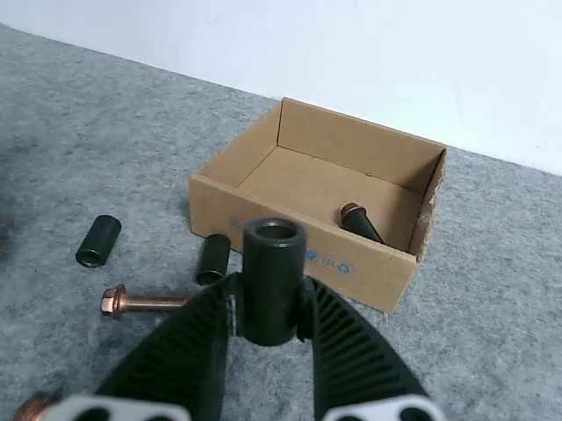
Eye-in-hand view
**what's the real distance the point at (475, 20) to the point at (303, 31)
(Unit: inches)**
approximately 6.7 inches

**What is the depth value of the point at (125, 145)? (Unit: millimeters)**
approximately 369 millimeters

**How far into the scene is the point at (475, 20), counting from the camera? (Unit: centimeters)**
approximately 36.8 centimeters

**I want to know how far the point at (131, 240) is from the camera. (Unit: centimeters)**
approximately 27.7 centimeters

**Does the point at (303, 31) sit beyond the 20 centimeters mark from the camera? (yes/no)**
yes

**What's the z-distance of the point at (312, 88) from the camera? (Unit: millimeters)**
approximately 463 millimeters

